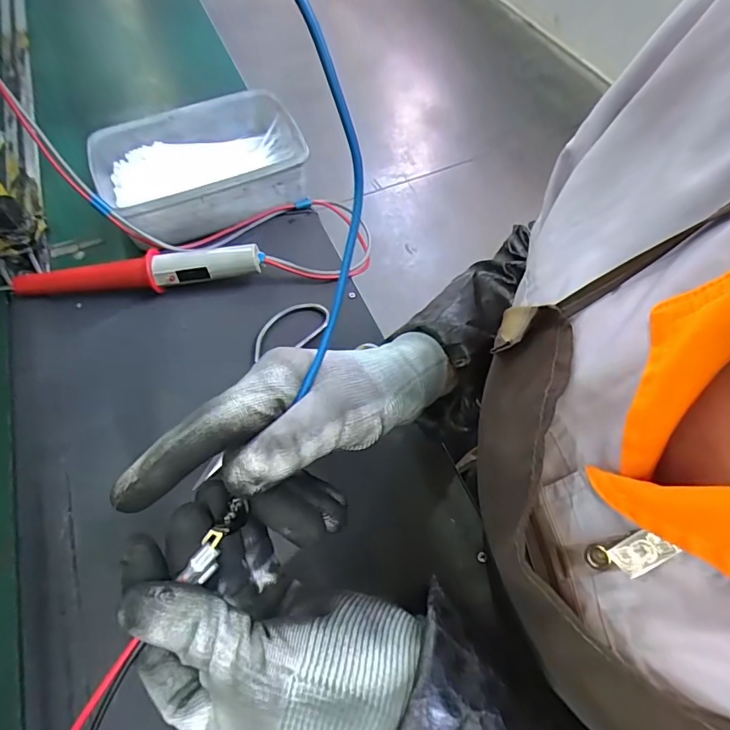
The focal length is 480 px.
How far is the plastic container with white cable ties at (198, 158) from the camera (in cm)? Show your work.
Edge pixels: (97, 195), (304, 140)
True size ~ 24.9 cm
Size in pixels = sqrt((304 - 97)**2 + (195 - 140)**2) = 214 px
Depth = focal length * true size / size in pixels = 480 * 24.9 / 214 = 55.9 cm
